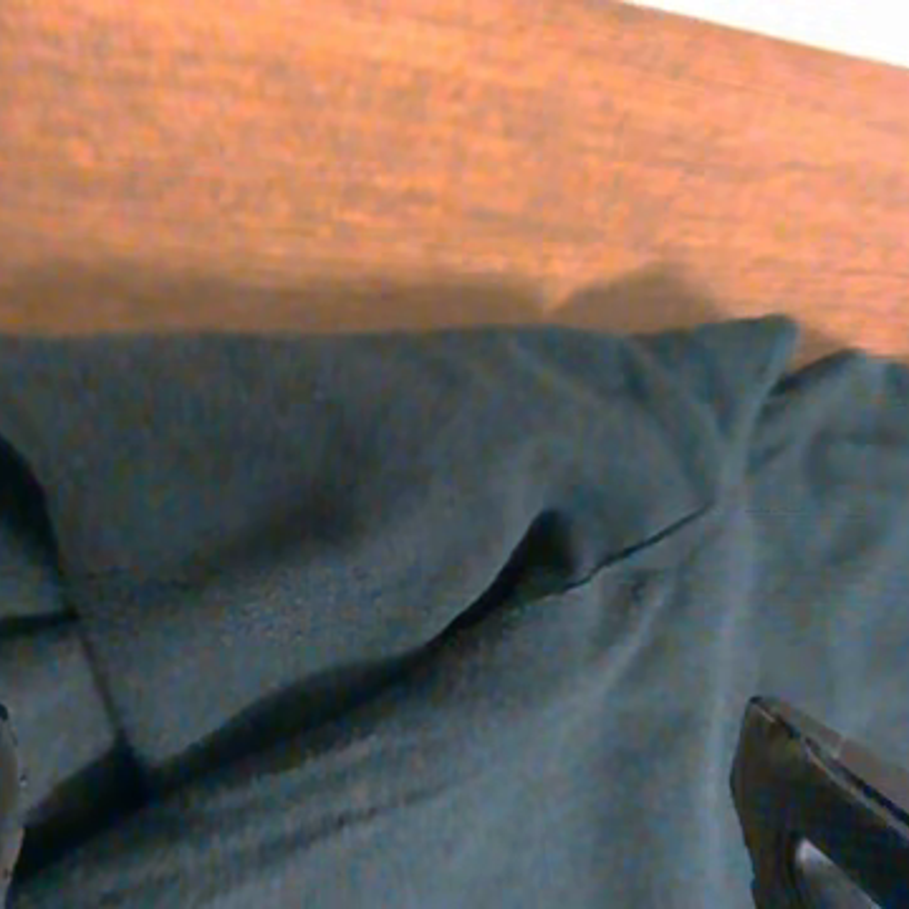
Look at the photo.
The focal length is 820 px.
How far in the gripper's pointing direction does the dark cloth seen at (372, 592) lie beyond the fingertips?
3.5 cm.
